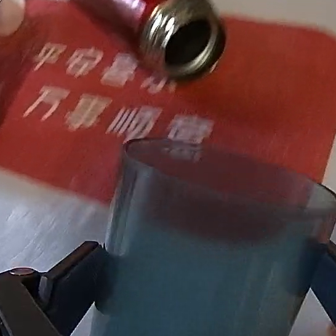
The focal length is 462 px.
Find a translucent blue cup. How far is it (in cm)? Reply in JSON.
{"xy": [210, 252], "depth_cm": 10.5}
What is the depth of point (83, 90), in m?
0.304
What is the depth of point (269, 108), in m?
0.271
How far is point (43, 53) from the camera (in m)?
0.339
